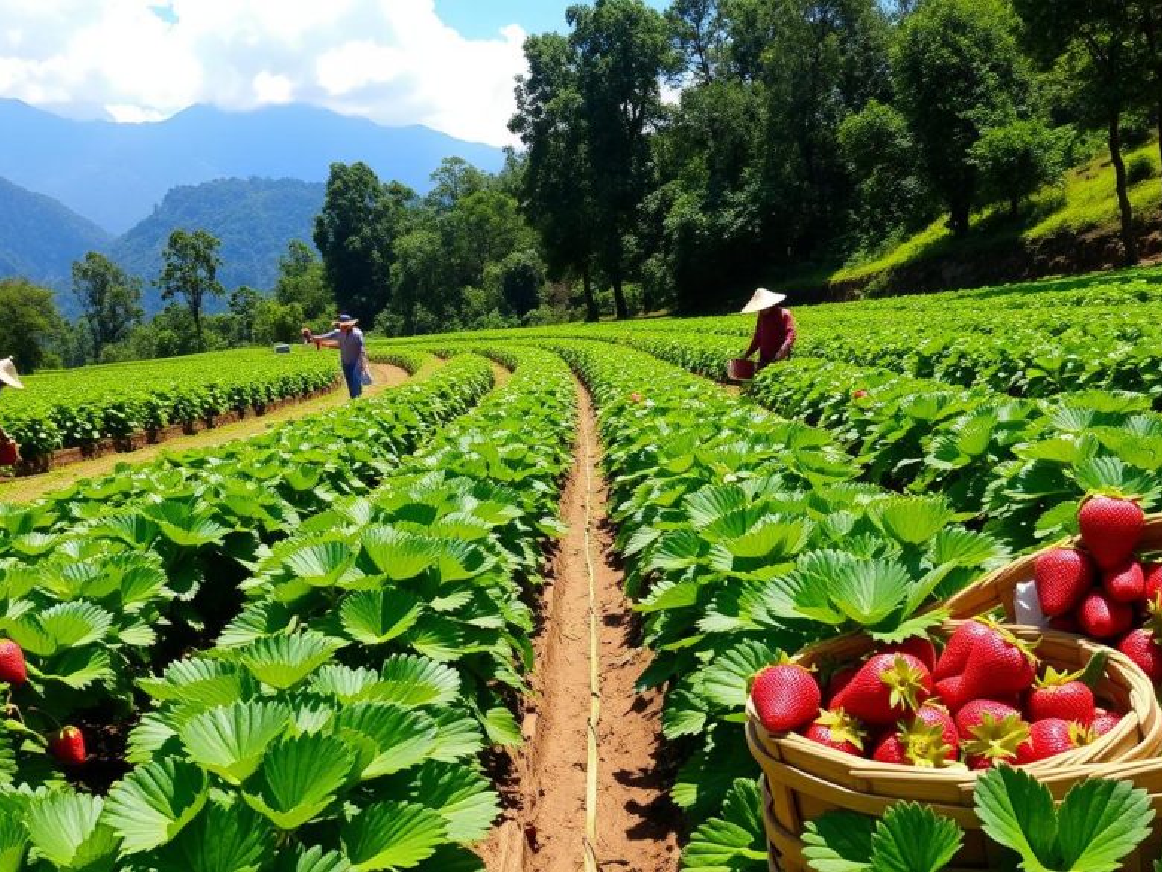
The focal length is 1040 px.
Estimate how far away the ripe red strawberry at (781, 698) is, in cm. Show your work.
Opposite edges: (750, 698), (821, 698)
True size: about 4.6 cm
Size in the image = 821 - 750 = 71 px
Depth = focal length * true size / size in the image = 1040 * 4.6 / 71 = 67.4 cm
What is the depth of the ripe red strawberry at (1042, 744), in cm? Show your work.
Opposite edges: (1016, 750), (1077, 729)
True size: about 4.0 cm
Size in the image = sqrt((1077 - 1016)^2 + (750 - 729)^2) = 65 px
Depth = focal length * true size / size in the image = 1040 * 4.0 / 65 = 64.0 cm
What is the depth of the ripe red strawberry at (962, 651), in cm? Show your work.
Opposite edges: (981, 618), (937, 679)
True size: about 5.1 cm
Size in the image = sqrt((981 - 937)^2 + (679 - 618)^2) = 75 px
Depth = focal length * true size / size in the image = 1040 * 5.1 / 75 = 70.7 cm
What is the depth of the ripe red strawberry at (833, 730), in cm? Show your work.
Opposite edges: (802, 732), (863, 754)
True size: about 4.1 cm
Size in the image = sqrt((863 - 802)^2 + (754 - 732)^2) = 65 px
Depth = focal length * true size / size in the image = 1040 * 4.1 / 65 = 65.6 cm
